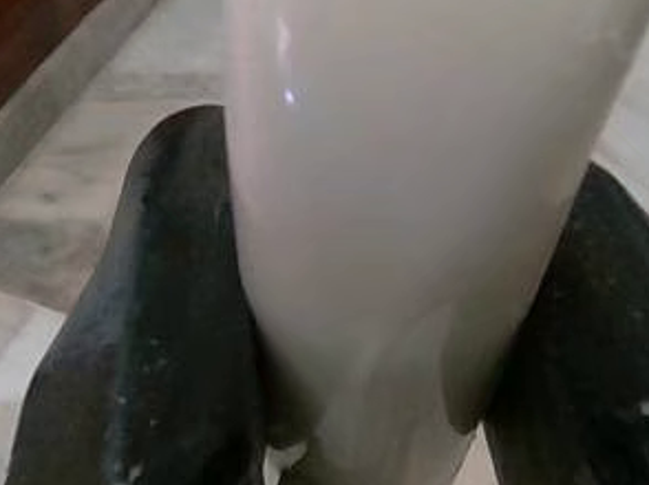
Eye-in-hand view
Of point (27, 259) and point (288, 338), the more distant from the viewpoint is point (27, 259).
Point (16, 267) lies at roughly 102 centimeters from the camera.
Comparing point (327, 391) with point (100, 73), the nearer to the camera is point (327, 391).
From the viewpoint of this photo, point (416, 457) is 8 centimeters away.
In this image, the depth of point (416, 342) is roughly 6 centimeters.
